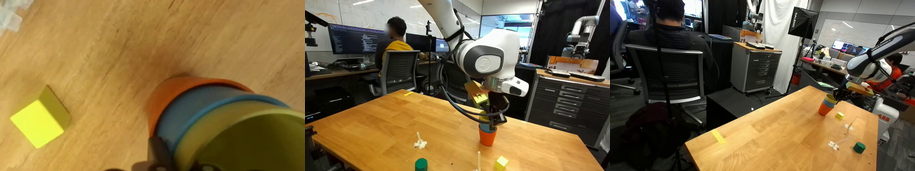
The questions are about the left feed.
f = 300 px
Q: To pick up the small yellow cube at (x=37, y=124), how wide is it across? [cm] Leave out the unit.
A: 4.1
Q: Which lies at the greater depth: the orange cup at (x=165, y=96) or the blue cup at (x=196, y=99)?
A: orange cup
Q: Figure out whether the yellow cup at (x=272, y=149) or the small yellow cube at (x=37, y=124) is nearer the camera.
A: yellow cup
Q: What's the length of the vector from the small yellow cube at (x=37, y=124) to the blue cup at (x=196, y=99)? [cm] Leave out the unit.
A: 12.4
